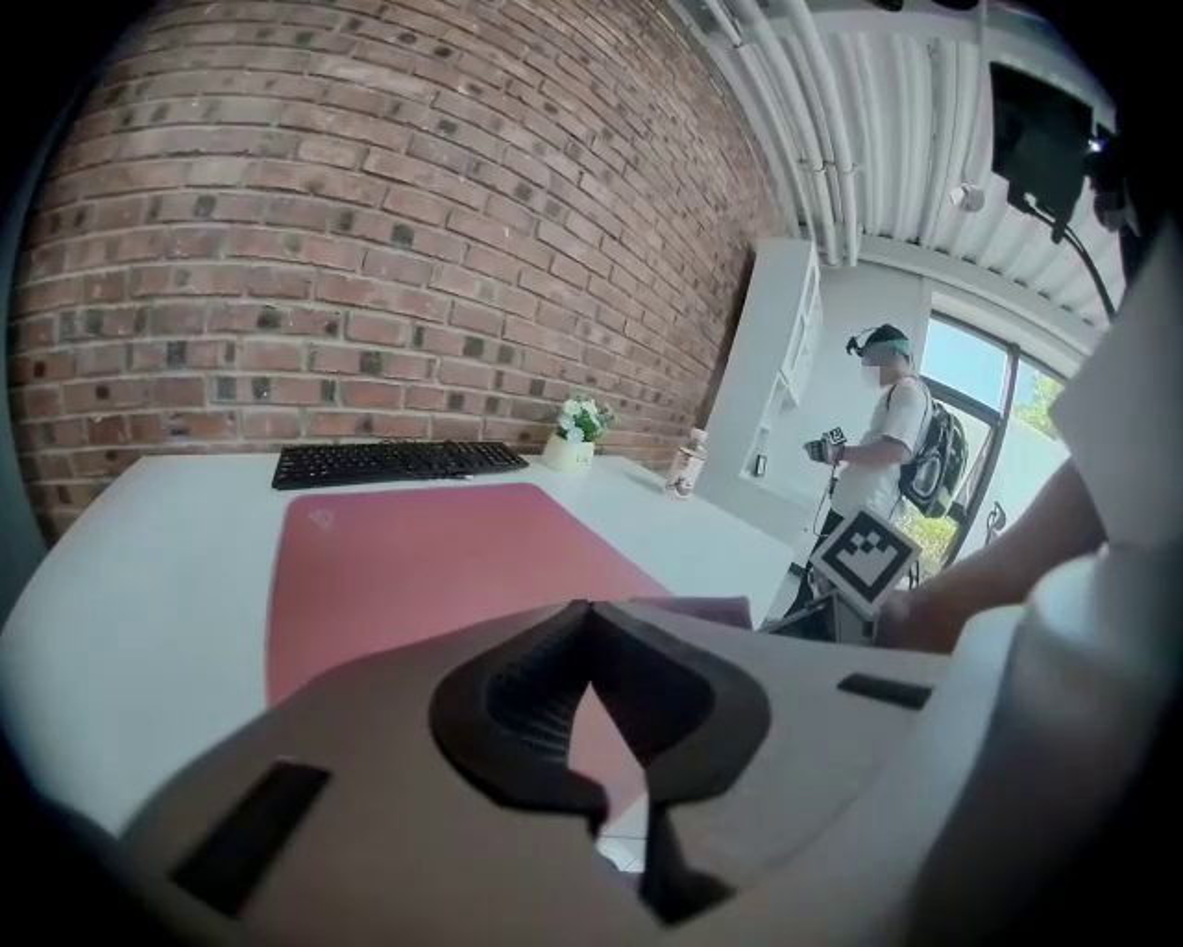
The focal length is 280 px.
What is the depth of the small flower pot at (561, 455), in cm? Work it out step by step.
True size ≈ 11.6 cm
Edge pixels: (543, 449), (590, 461)
Size in pixels = √((590 − 543)² + (461 − 449)²) = 49 px
Depth = focal length × true size / size in pixels = 280 × 11.6 / 49 = 66.3 cm
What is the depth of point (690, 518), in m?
0.60
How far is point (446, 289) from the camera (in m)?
0.44
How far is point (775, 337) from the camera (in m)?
1.06
